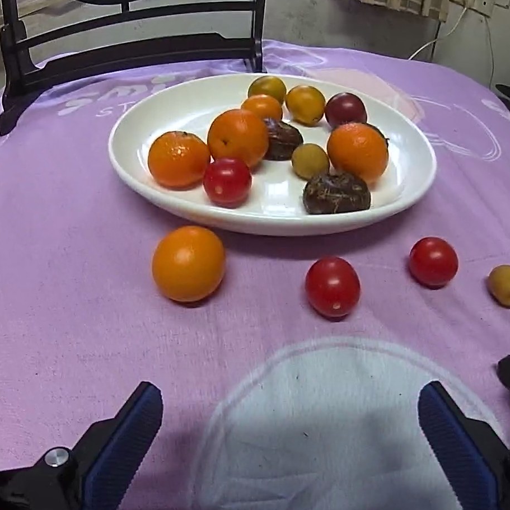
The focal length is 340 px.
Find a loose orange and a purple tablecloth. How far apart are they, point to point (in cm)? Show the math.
Loose orange: at (188, 263), depth ≈ 15.6 cm
Purple tablecloth: at (15, 318), depth ≈ 15.5 cm
Difference across the image ≈ 11.7 cm
Depth difference = 15.6 − 15.5 = 0.1 cm
Straight-line distance = √(difference across the image² + depth difference²) = √(11.7² + 0.1²) = 11.7 cm
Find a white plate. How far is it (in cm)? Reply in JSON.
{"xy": [412, 189], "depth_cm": 21.0}
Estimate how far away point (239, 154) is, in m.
0.22
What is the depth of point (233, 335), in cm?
16.8
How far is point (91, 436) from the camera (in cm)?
7.8
